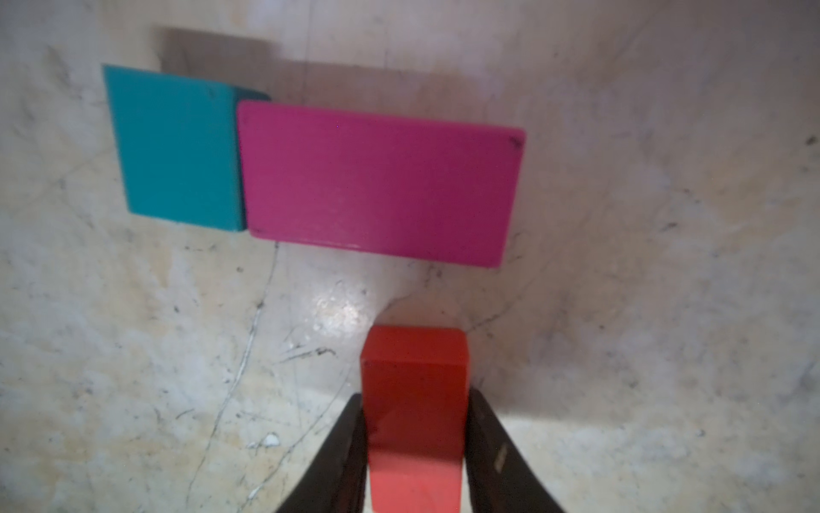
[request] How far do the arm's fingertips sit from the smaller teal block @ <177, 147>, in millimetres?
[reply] approximately 96mm
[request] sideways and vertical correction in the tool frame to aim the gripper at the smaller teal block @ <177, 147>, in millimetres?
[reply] left by 55mm; up by 79mm
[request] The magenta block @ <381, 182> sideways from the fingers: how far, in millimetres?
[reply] left by 7mm
